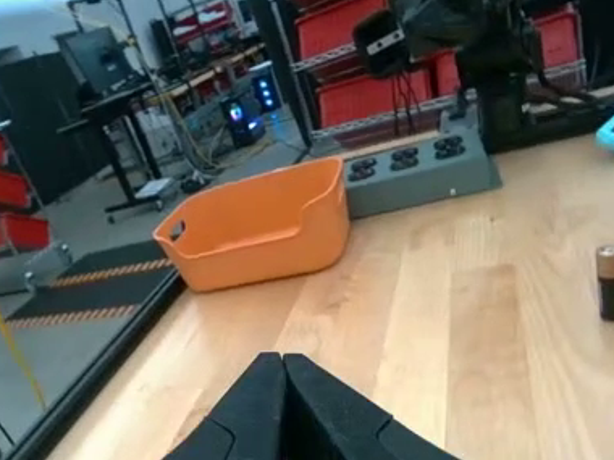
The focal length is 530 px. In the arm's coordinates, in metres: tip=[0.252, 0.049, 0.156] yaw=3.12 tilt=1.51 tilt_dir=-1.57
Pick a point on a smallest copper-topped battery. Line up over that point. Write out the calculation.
Smallest copper-topped battery: pixel (609, 254)
Going straight down, the gripper lands: below the picture
Offset right in the picture: about 0.179 m
Offset up in the picture: about 0.201 m
Picture right, in the arm's axes = (cos(yaw), sin(yaw)) = (cos(3.12), sin(3.12)) = (-1.000, 0.022)
Picture up, in the arm's axes = (-sin(yaw), cos(yaw)) = (-0.022, -1.000)
Move = offset right * picture right + offset up * picture up = 0.179 * (-1.000, 0.022) + 0.201 * (-0.022, -1.000) = (-0.183, -0.197) m
New position = tip + move = (0.252, 0.049) + (-0.183, -0.197) = (0.069, -0.148) m
Length of the move = sqrt((-0.183)^2 + (-0.197)^2) = 0.269 m
Lined up already (within 0.02 m)? 0.269 >= 0.02, so no
